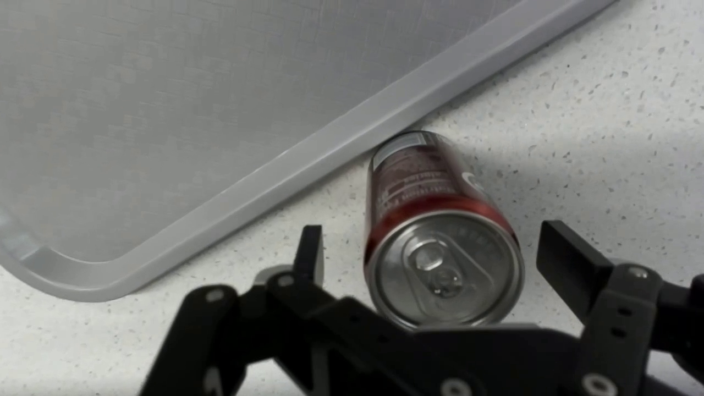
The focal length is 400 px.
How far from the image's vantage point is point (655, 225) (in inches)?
9.43

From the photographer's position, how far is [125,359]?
0.30m

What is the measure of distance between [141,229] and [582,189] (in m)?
0.27

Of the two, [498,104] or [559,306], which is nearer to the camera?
[498,104]

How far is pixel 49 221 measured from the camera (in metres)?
0.25

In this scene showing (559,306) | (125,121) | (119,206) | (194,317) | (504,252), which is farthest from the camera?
(559,306)

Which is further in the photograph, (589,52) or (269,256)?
(269,256)

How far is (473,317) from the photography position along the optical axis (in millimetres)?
146

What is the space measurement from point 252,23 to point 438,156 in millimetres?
115

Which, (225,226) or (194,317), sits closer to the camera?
(194,317)

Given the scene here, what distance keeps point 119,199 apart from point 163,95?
74 mm

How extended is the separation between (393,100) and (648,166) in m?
0.15

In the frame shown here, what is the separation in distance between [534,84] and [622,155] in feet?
0.22

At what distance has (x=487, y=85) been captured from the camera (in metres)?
0.21

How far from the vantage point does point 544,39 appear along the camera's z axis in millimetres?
187

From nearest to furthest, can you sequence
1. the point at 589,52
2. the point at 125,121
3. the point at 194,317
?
the point at 194,317 → the point at 589,52 → the point at 125,121

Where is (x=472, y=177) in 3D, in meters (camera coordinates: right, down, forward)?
(0.048, -0.006, 0.164)

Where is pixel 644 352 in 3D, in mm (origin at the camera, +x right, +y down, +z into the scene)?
(55, 30, 76)

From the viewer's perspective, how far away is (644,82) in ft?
0.69

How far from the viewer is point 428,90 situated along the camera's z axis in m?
0.20

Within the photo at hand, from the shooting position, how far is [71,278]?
256 millimetres

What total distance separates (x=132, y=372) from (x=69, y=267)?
0.324ft

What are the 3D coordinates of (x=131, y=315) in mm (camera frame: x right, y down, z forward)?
(-157, 86, 282)
